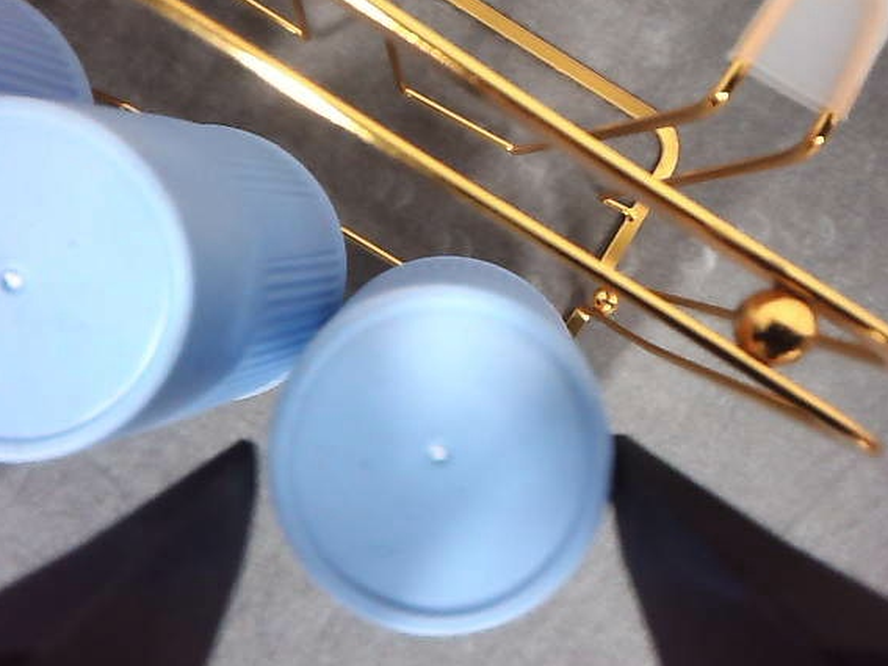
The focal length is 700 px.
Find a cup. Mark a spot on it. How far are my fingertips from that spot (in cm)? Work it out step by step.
Where the fingertips would meet: at (436, 462), depth ≈ 12.3 cm
Cup: at (440, 455), depth ≈ 11.5 cm
Forward = object depth - fingertip depth = 11.5 - 12.3 = -0.8 cm
Right of the fingertips ≈ 0.1 cm
Down from the fingertips ≈ -0.3 cm
Distance = sqrt(forward^2 + right^2 + down^2) = sqrt((-0.8)^2 + 0.1^2 + (-0.3)^2) = 0.9 cm
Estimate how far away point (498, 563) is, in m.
0.117
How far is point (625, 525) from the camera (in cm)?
11.2
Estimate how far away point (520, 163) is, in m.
0.250
